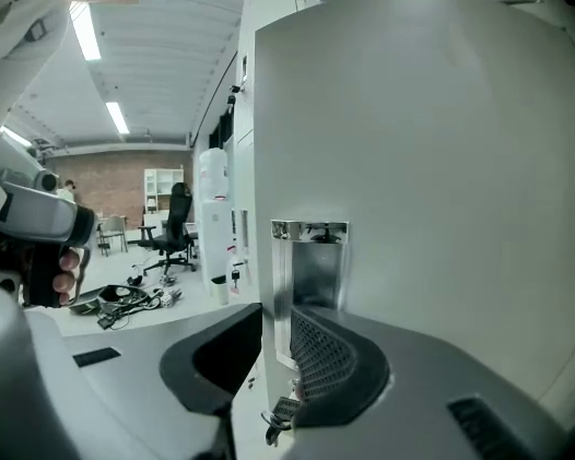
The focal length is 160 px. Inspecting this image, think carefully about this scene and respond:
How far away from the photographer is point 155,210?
3480mm

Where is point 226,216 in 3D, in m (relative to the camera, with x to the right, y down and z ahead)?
(-0.540, -0.116, 1.409)

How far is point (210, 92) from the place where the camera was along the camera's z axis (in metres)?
2.05

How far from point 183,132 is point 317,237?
16.375 feet

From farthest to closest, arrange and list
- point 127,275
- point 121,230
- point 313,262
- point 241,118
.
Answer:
1. point 121,230
2. point 127,275
3. point 241,118
4. point 313,262

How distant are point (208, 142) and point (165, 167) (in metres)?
1.43

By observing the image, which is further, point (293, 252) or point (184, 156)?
point (184, 156)

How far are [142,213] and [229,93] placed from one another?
351.0 centimetres

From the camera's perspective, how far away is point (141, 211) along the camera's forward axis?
10.785 ft

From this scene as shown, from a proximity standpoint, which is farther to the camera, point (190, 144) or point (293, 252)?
point (190, 144)

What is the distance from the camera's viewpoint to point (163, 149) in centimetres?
339.3

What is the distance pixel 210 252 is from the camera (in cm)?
134.4

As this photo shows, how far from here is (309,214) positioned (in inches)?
4.00

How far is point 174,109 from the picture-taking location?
2.44 meters

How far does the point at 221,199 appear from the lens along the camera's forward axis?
1.39 m

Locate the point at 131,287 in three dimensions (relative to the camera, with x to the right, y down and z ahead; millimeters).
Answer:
(-1395, 542, 1096)

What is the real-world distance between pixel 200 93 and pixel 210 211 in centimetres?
254.0

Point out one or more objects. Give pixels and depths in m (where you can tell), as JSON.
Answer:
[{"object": "white dispenser", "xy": [211, 208], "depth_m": 1.326}, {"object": "open locker door", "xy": [438, 186]}, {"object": "recessed metal handle", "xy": [318, 267], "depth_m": 0.101}, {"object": "key", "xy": [280, 420]}]
